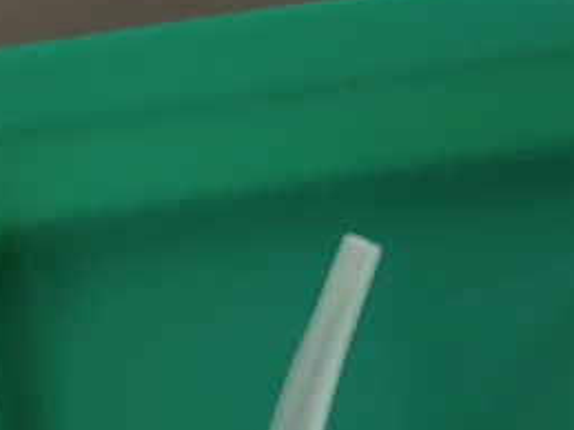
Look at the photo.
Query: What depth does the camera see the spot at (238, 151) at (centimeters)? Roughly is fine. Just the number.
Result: 20
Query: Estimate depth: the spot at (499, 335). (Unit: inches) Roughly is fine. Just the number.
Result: 8
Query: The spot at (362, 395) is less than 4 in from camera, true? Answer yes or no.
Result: No
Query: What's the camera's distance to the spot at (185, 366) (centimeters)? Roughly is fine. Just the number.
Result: 20
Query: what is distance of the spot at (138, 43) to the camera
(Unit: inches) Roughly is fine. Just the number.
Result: 7
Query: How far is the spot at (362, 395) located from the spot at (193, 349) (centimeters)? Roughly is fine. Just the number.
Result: 3
